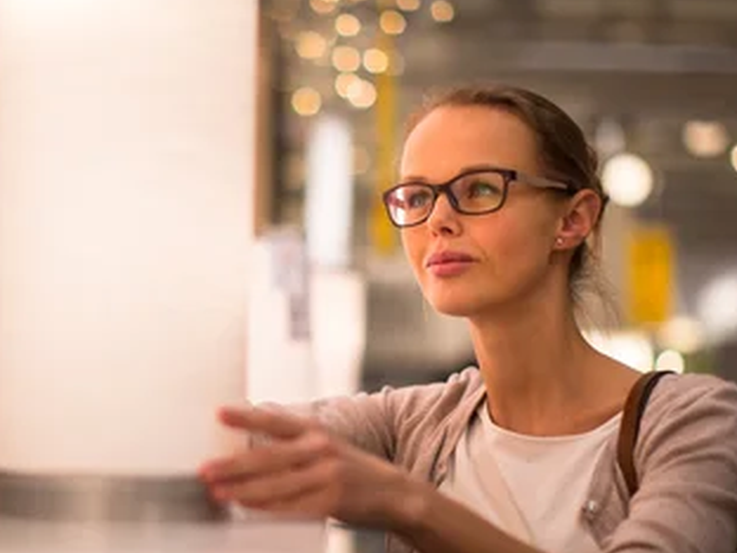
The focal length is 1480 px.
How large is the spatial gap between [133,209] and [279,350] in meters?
2.14

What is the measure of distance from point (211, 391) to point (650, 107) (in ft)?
50.4

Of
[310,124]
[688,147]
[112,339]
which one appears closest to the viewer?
[112,339]

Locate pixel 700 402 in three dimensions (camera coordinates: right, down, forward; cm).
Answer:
(35, 13, 160)

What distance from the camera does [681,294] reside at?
29.9 metres

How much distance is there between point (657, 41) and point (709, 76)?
5.57 feet

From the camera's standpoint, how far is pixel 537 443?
1753 mm

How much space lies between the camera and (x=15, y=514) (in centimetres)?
106

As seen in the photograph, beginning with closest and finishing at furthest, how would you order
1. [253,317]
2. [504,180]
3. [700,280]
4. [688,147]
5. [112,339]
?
1. [112,339]
2. [504,180]
3. [253,317]
4. [688,147]
5. [700,280]

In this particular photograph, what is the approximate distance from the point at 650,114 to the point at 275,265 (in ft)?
48.5

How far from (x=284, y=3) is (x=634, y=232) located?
10.9 meters

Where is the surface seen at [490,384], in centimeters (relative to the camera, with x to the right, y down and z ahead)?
(15, 13, 183)

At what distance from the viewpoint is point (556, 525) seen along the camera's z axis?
5.44ft

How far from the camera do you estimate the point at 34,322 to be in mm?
1023

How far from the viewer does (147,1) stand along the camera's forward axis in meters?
1.03

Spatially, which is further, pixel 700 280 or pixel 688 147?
pixel 700 280

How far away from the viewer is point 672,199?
2588 centimetres

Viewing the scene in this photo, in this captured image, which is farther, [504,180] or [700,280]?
[700,280]

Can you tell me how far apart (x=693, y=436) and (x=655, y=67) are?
585 inches

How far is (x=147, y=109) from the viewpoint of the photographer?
3.37 ft

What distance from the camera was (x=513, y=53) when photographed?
15536 millimetres

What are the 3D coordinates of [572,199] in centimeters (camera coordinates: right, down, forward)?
(24, -9, 179)
